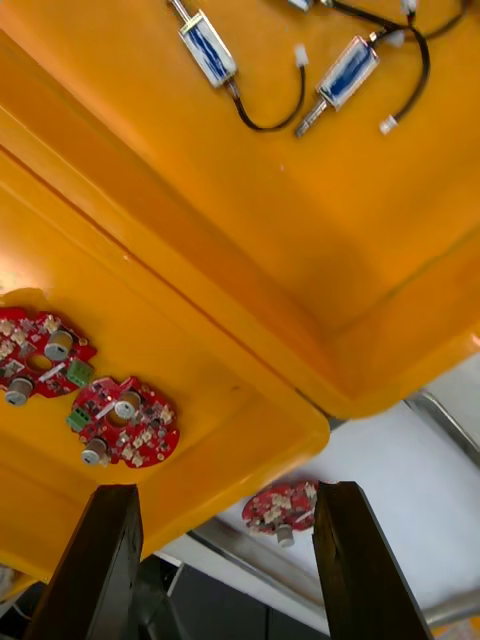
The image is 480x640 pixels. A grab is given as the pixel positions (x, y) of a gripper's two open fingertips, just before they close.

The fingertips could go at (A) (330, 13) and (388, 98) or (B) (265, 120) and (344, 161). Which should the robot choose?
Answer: A

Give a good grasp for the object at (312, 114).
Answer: [[305, 63], [355, 115]]

